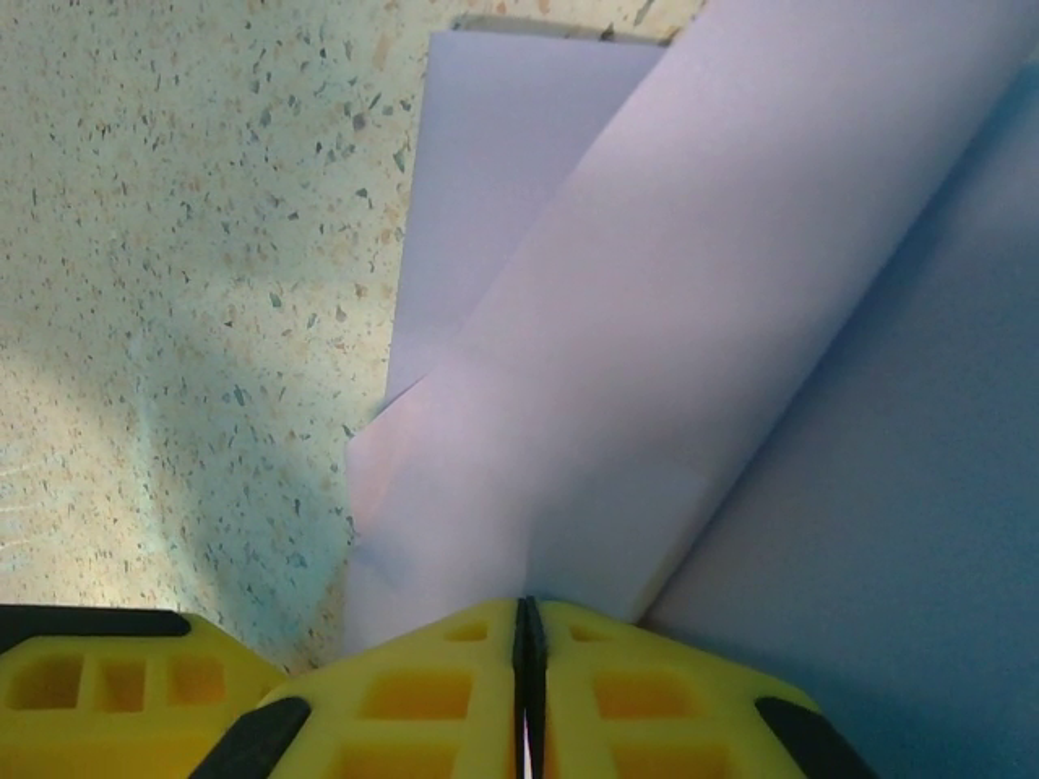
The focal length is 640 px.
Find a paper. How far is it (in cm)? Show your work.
Position in the image: (557, 461)
Endpoints: (544, 213), (788, 400)
Size in the image = sqrt((788 - 544)^2 + (400 - 213)^2) = 307 px
Actual size: about 3.8 cm
Depth = focal length * actual size / size in the image = 640 * 3.8 / 307 = 7.9 cm
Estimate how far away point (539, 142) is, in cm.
8.4
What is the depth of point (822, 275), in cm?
6.3
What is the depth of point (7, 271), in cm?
23.7
